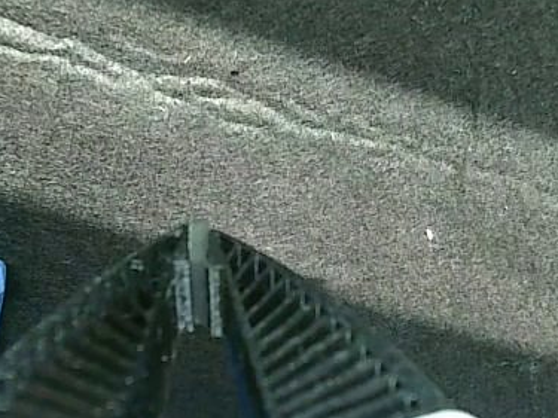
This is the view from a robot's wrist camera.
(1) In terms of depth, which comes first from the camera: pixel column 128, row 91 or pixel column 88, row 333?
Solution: pixel column 88, row 333
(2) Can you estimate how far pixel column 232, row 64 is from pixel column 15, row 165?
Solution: 7.3 cm
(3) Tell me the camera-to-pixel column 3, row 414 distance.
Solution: 8.5 cm
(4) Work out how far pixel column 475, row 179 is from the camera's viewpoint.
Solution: 22.3 cm
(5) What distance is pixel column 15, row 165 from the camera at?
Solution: 20.5 cm
